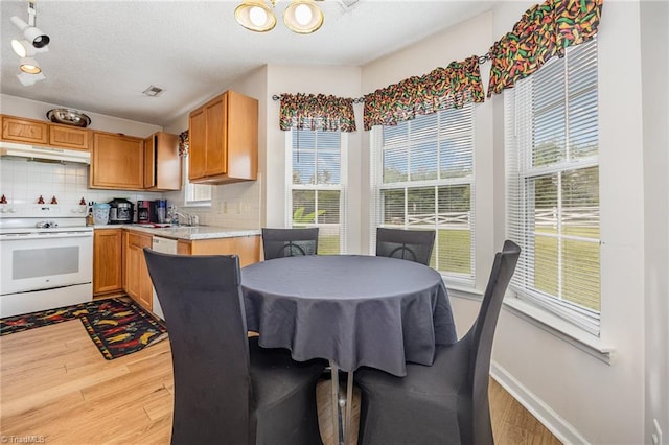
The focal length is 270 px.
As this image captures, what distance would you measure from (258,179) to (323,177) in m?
0.68

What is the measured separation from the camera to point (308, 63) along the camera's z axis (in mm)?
2756

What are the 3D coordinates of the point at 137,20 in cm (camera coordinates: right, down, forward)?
(-151, -155, 211)

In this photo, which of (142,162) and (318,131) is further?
(142,162)

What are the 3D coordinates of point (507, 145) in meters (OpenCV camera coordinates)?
(1.18, -0.53, 1.88)

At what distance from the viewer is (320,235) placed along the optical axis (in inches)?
112

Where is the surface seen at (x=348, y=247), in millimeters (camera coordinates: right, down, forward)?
(145, 253, 2826)

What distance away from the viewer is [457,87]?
6.95ft

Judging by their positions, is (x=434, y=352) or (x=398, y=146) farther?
(x=398, y=146)

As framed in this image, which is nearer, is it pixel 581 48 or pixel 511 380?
pixel 581 48

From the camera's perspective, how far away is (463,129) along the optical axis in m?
2.18

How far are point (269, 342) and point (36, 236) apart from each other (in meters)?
3.58

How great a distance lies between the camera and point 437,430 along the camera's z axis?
0.98 m

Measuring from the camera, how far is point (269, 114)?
2.76 metres

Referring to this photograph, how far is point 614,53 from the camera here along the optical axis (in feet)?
3.90

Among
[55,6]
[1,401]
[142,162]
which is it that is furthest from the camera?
[142,162]

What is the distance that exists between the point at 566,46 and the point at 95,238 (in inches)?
191

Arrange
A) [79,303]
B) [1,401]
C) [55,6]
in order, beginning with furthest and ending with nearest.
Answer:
[79,303] > [55,6] > [1,401]

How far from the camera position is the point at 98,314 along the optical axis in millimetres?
3000

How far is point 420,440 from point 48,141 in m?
4.87

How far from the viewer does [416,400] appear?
1003 millimetres

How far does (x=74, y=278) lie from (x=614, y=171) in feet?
16.0

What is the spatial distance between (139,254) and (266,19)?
2976 millimetres
